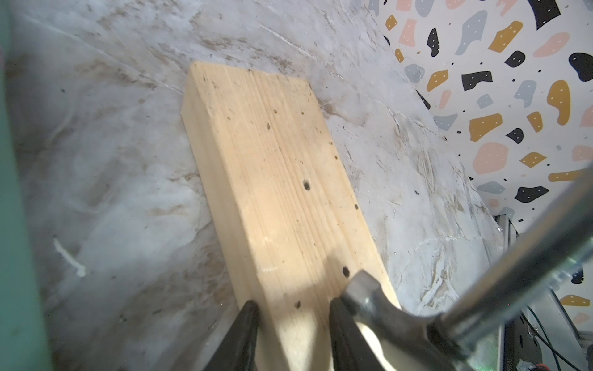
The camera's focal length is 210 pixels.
The distance from the fingertips to the wooden block seen at column 295, row 237 is 3 centimeters.
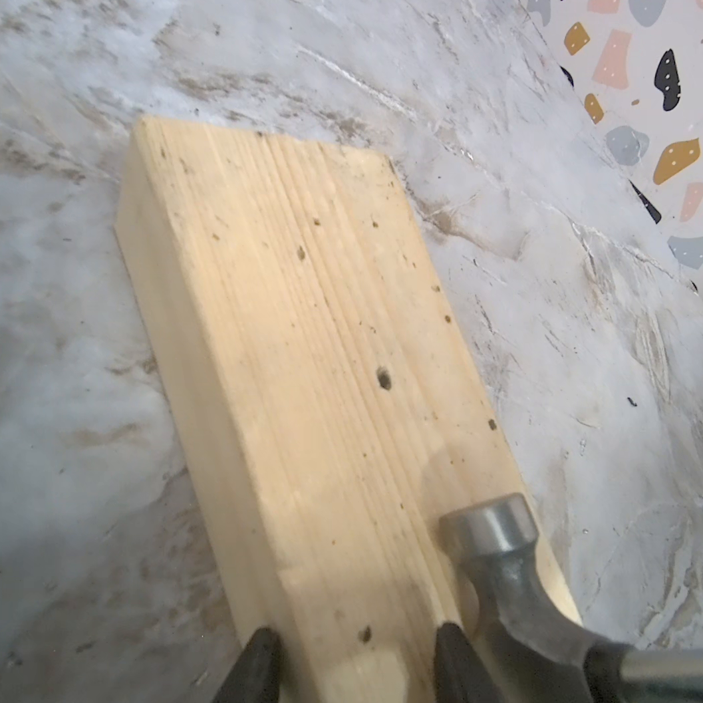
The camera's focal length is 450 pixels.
The distance from the fingertips to the wooden block is 4 centimeters.
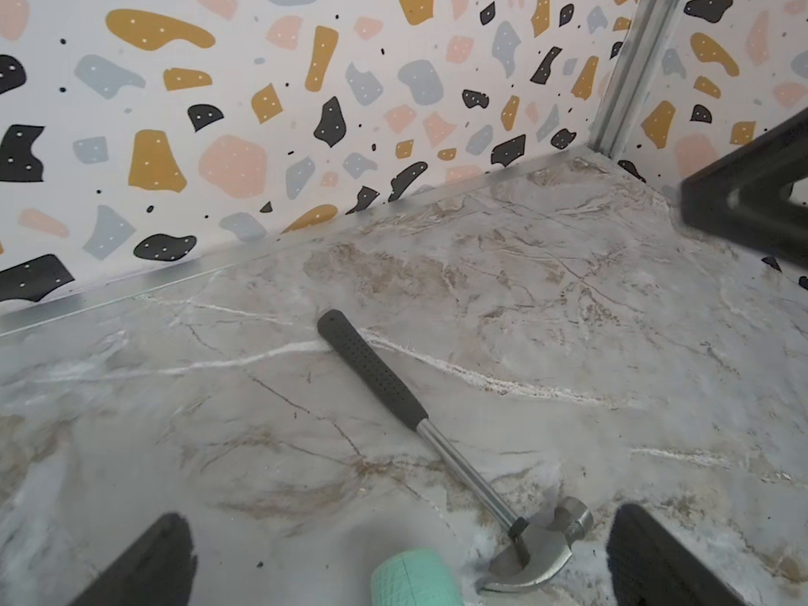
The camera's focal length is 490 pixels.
The distance from the fingertips to the hammer is 23 centimeters.
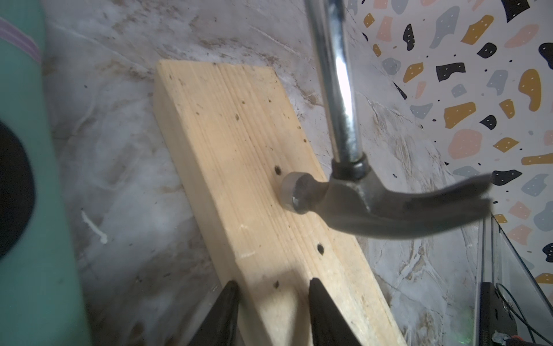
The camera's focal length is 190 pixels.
The distance from the fingertips to the wooden block seen at column 233, row 132 is 8 centimeters.
